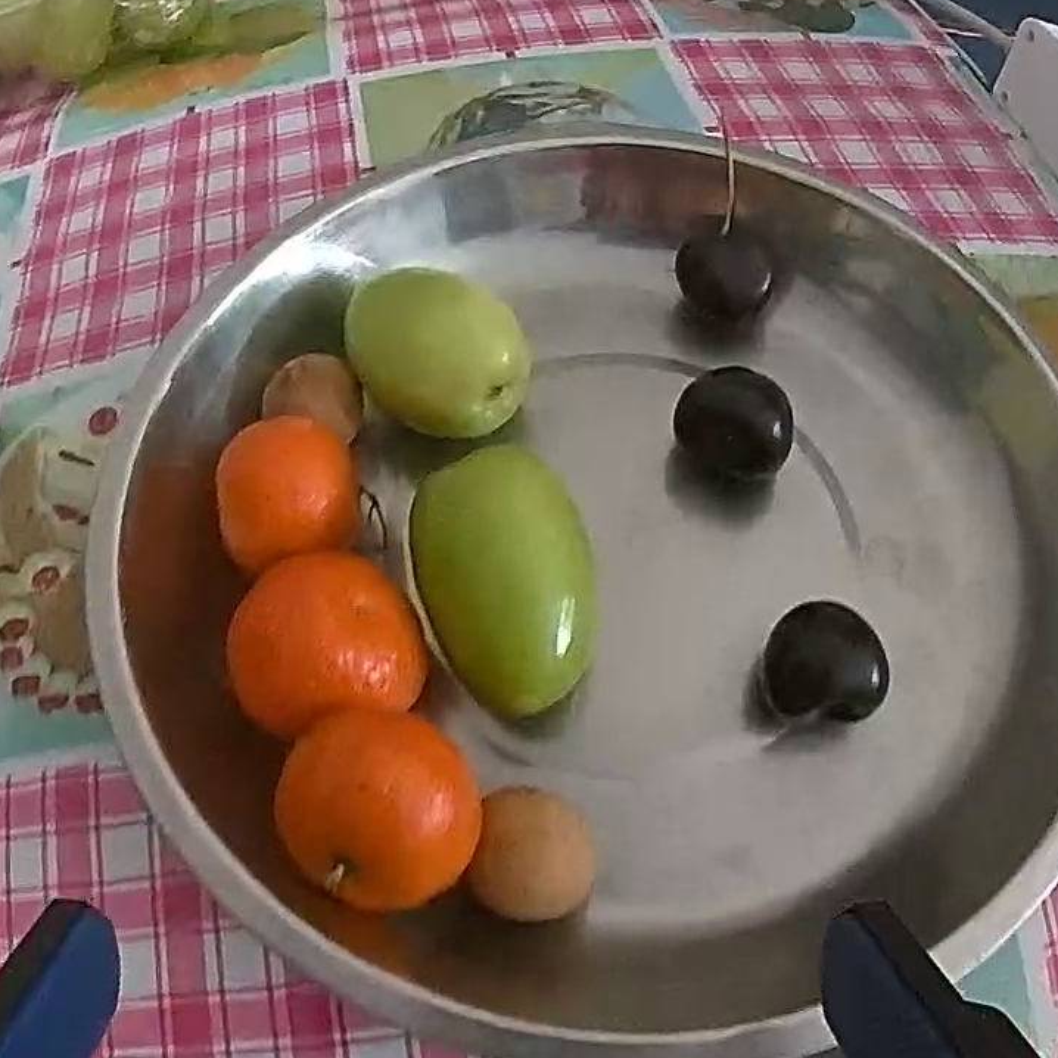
Keeping the green fruit at pixel (504, 573) where it is, which way must the steel bowl at pixel (946, 494) be moved to reach it, right or left? Left
Which side of the image would the orange at pixel (373, 806) move toward on its way to the steel bowl at pixel (946, 494), the left or the right? Right
With fingers that open to 0.08 m, is the green fruit at pixel (504, 573) too wide for the gripper to close around it? Answer yes or no. No
To get to the green fruit at pixel (504, 573), does the orange at pixel (373, 806) need to travel up or down in the frame? Up
If the steel bowl at pixel (946, 494) were slid to the orange at pixel (373, 806), which way would it move in the image, down or up? Down
Is the orange at pixel (373, 806) narrow enough to fit between gripper fingers that open to 0.09 m? Answer yes or no. Yes
